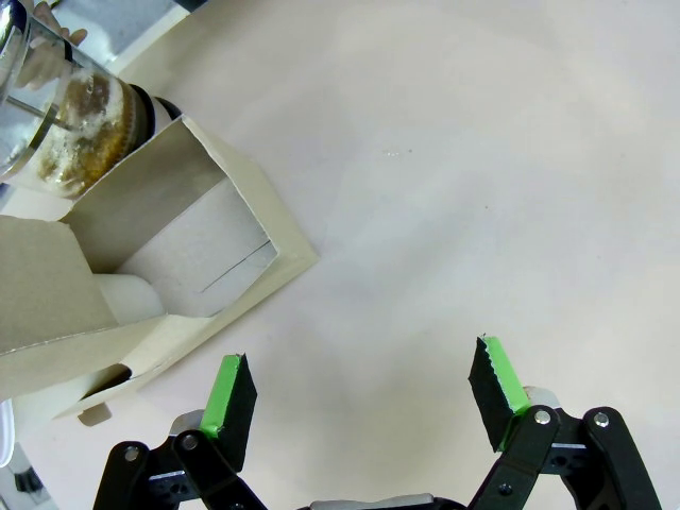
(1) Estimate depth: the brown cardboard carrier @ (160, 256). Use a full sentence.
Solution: The estimated depth of the brown cardboard carrier @ (160, 256) from the camera is 26.2 centimetres.
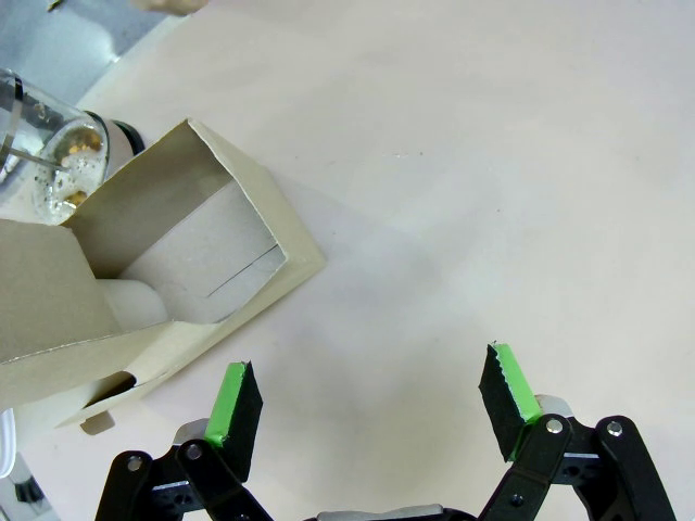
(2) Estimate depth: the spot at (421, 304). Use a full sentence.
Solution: The estimated depth of the spot at (421, 304) from the camera is 23.5 centimetres.
